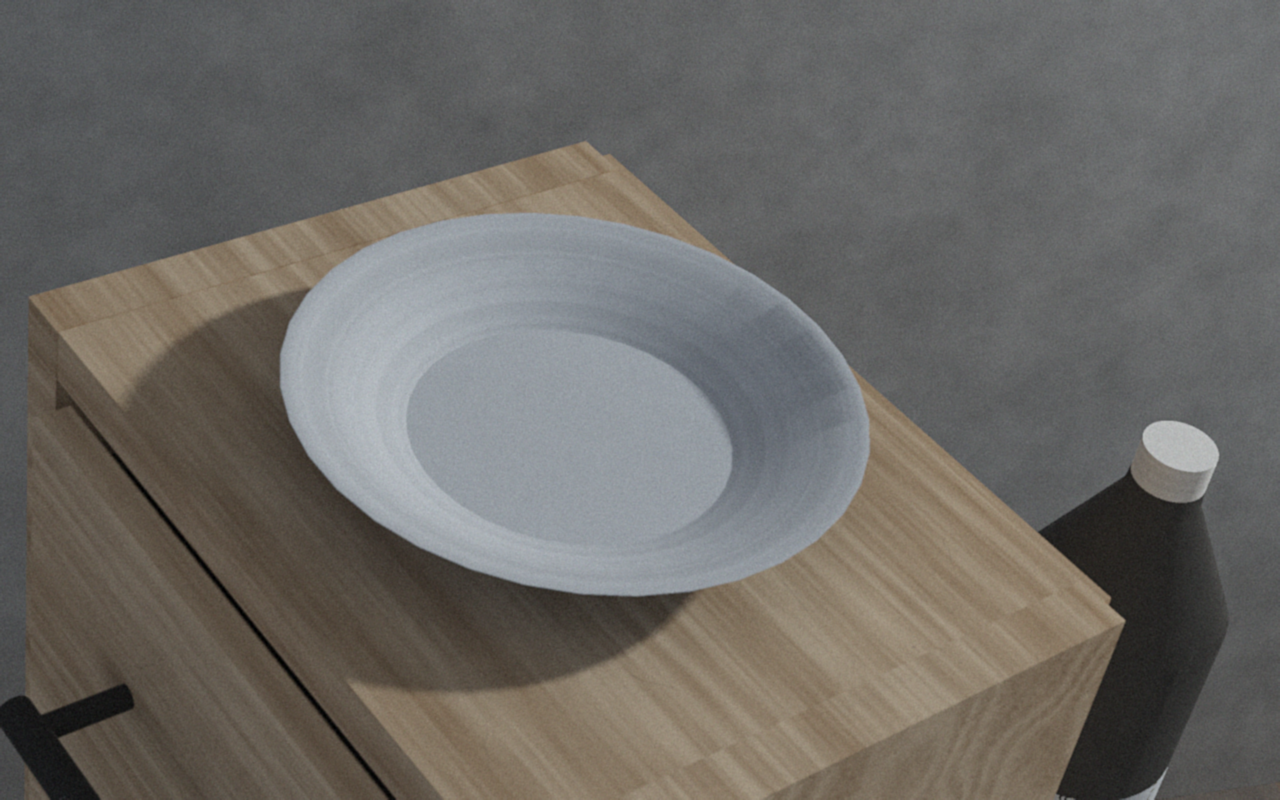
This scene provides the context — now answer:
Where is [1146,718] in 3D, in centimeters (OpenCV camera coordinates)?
(20.3, 12.7, 97.5)

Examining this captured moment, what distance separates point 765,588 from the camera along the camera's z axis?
2.141 feet

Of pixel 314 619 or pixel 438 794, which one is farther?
pixel 314 619

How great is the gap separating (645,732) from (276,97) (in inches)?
23.17

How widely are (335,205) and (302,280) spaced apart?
1.496 feet

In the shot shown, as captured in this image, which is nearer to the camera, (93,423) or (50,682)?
(93,423)

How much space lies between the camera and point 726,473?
26.78 inches

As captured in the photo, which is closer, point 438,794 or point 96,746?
point 438,794

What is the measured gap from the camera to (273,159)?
1.145m

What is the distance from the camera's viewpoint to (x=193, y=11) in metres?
1.081

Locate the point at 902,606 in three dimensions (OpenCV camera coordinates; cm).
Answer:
(7.1, 5.6, 65.6)

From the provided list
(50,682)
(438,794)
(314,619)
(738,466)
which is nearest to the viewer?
(438,794)

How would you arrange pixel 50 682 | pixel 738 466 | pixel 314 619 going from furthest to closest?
pixel 50 682 > pixel 738 466 > pixel 314 619

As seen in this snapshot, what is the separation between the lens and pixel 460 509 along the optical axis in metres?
0.649

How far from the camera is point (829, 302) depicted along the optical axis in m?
1.315

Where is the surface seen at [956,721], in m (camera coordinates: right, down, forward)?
(0.083, 0.084, 0.637)

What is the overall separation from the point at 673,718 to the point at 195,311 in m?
0.196

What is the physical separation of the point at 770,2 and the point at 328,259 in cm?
49.0

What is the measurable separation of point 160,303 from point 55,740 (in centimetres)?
12.8

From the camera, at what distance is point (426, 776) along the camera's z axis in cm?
58.2

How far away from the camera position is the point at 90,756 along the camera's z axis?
2.396ft

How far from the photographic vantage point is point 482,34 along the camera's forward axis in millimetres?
1135

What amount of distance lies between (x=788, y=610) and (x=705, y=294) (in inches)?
4.65
